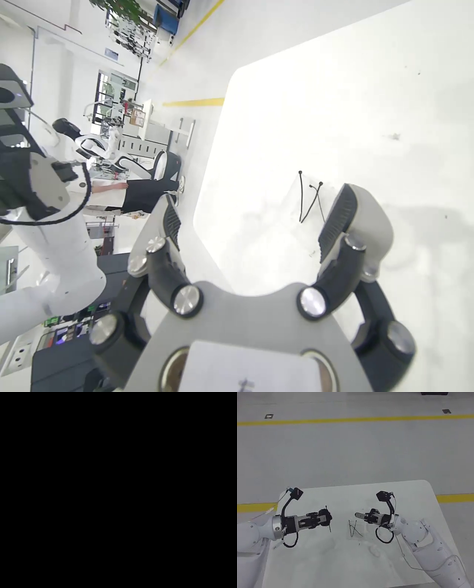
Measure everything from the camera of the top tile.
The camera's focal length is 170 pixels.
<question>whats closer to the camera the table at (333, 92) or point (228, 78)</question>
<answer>The table at (333, 92).</answer>
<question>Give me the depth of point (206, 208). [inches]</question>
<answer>22.3 inches.</answer>
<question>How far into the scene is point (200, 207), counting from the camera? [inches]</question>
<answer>23.7 inches.</answer>
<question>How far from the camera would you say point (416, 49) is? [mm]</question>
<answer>214 millimetres.</answer>
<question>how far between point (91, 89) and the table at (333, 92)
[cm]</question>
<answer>764.5 centimetres.</answer>
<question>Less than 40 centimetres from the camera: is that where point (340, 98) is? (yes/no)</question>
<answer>Yes.</answer>
